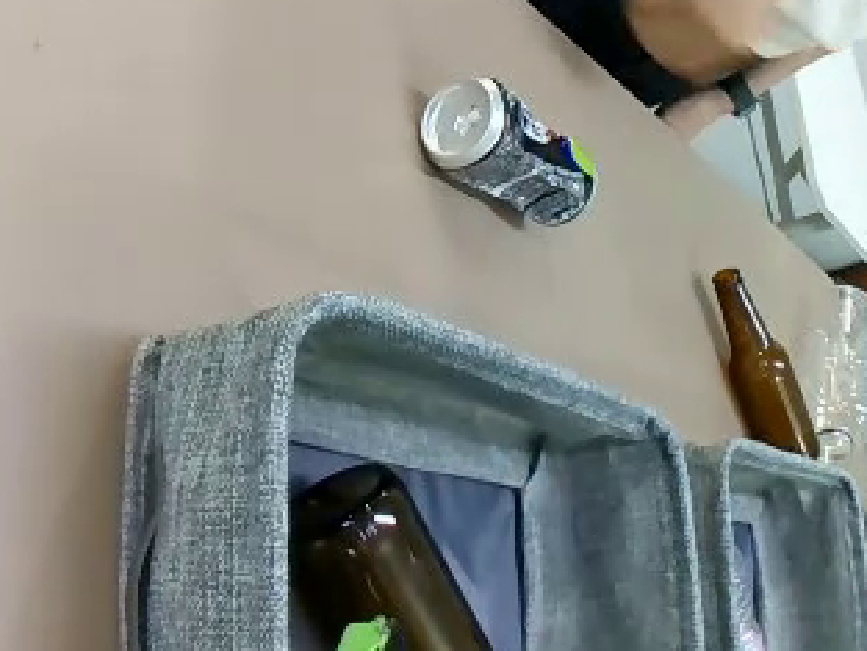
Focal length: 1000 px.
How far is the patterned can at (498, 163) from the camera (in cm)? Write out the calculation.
Physical span: about 4.9 cm
Opposite edges: (476, 192), (533, 120)
Span in pixels = sqrt((533 - 476)^2 + (192 - 120)^2) = 92 px
Depth = focal length * physical span / span in pixels = 1000 * 4.9 / 92 = 53.3 cm
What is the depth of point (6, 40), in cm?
30.4
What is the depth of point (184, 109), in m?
0.38
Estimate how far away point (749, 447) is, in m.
0.62
